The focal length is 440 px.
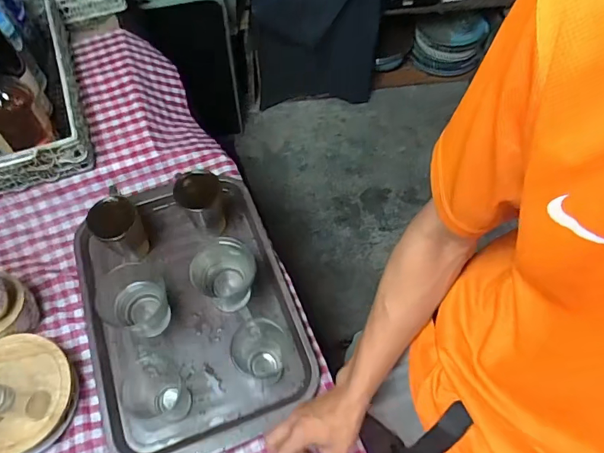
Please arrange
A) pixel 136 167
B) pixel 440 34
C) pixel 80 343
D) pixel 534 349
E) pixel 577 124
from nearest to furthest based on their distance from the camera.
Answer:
pixel 577 124 → pixel 534 349 → pixel 80 343 → pixel 136 167 → pixel 440 34

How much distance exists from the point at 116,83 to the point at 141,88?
0.049 meters

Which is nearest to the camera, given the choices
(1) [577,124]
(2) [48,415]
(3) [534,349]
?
(1) [577,124]

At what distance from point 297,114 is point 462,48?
64.0 cm

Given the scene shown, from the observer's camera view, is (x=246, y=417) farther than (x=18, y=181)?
No

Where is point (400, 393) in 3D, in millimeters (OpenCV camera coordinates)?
(119, 201, 540)

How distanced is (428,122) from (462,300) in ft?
4.267

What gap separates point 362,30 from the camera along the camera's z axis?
4.956 ft

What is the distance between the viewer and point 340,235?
4.937 feet

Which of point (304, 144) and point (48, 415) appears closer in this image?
point (48, 415)

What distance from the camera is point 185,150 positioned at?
798mm

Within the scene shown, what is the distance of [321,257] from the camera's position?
4.789ft

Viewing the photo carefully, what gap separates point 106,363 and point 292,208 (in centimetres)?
97.2

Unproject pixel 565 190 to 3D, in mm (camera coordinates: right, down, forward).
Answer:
(160, -22, 277)

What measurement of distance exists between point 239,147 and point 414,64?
748mm

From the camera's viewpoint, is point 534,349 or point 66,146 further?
point 66,146

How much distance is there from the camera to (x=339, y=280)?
56.28 inches

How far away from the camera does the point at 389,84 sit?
5.800ft

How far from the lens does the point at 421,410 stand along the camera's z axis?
0.477 meters

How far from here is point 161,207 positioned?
2.475 feet

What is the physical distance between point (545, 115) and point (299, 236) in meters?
1.235

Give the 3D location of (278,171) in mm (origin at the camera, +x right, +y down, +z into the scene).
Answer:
(-84, -196, 1569)

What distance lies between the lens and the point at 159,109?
85.1cm
